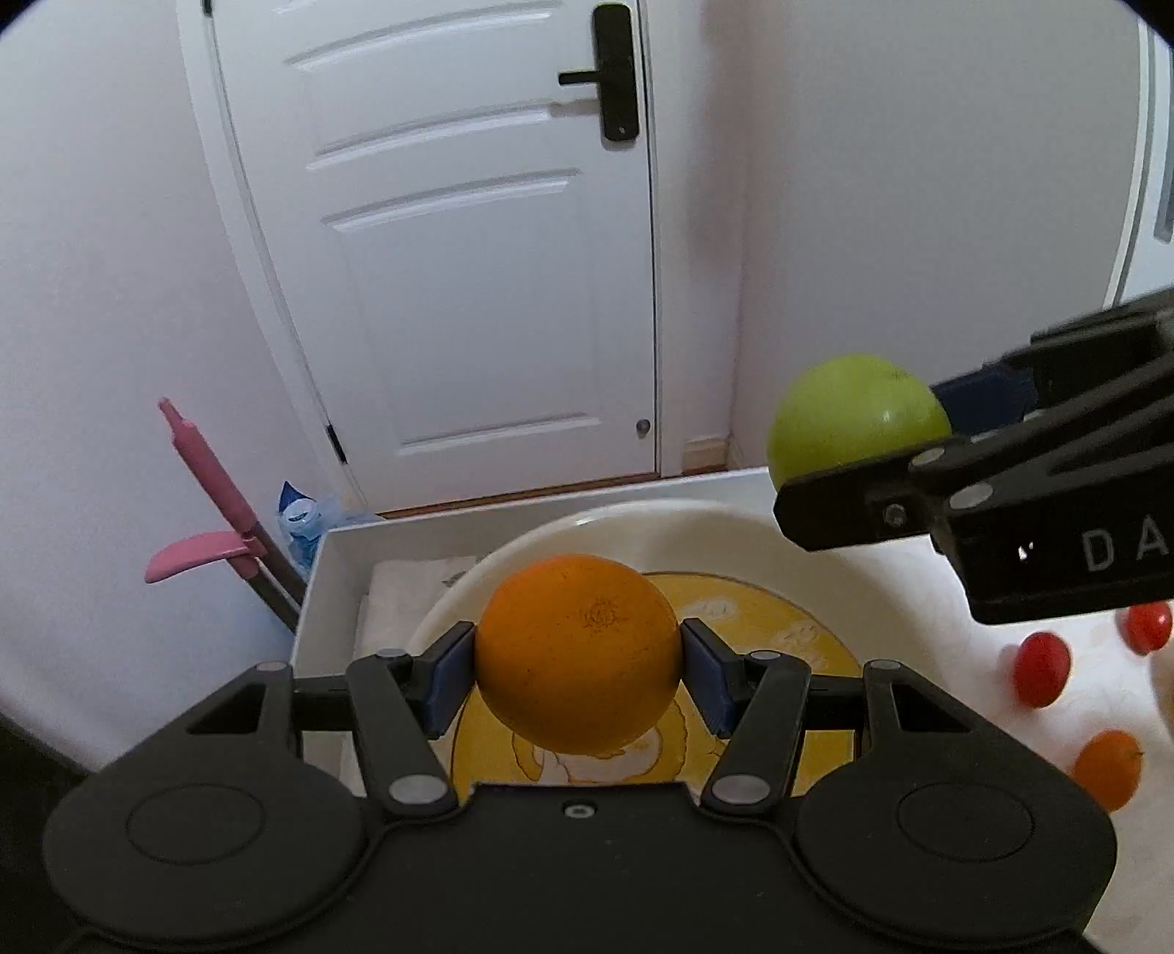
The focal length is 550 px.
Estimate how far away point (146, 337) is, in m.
0.595
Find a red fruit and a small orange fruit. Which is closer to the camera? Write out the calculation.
Red fruit: pixel (1029, 677), depth ≈ 16.4 cm
Small orange fruit: pixel (577, 647), depth ≈ 12.5 cm
Compare the depths: 12.5 < 16.4
Closer: small orange fruit
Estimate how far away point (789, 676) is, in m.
0.092
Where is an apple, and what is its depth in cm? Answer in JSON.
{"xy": [850, 409], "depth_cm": 11.7}
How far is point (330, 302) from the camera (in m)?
0.975
